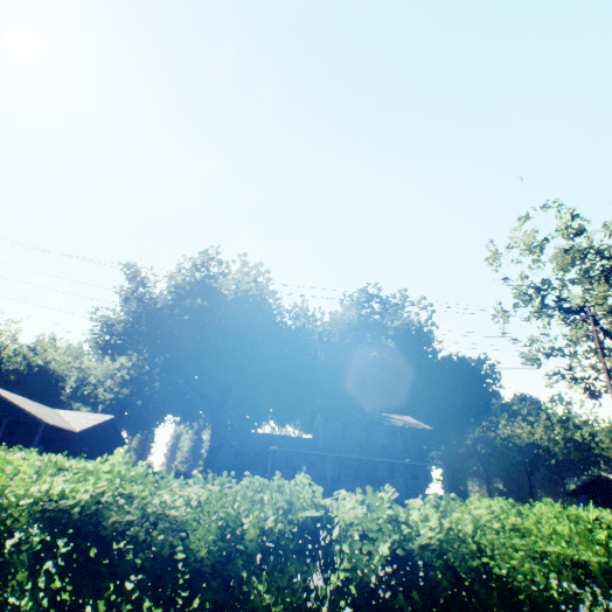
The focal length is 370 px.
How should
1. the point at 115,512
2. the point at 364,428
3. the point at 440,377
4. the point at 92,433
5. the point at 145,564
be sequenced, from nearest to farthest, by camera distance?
the point at 145,564
the point at 115,512
the point at 92,433
the point at 364,428
the point at 440,377

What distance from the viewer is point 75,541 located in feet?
7.95

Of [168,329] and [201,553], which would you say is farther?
[168,329]

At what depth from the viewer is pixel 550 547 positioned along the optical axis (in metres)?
2.73

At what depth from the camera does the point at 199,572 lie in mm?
2399

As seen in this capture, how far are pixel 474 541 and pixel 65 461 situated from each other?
959 inches

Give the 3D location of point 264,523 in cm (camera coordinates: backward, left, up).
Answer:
(-255, 28, -150)

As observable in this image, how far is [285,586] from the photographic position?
3.07 m

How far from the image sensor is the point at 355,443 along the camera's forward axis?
37.2m

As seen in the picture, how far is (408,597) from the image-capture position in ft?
8.39

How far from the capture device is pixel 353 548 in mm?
2481

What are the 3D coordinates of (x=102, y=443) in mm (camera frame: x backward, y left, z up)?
(-34912, 19181, -13022)

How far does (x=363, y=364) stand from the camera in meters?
63.6

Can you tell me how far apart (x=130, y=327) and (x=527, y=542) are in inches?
2309

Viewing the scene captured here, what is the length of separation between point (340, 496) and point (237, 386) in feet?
186

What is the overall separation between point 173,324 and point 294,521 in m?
52.7

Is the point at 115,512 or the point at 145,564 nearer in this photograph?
the point at 145,564

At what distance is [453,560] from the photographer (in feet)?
8.33

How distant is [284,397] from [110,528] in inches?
1928

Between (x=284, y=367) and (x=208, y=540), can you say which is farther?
(x=284, y=367)

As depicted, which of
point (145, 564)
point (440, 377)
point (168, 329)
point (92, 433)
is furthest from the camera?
point (440, 377)

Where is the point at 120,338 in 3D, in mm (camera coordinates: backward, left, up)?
(-52636, 26252, -4723)

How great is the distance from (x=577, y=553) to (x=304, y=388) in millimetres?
51730
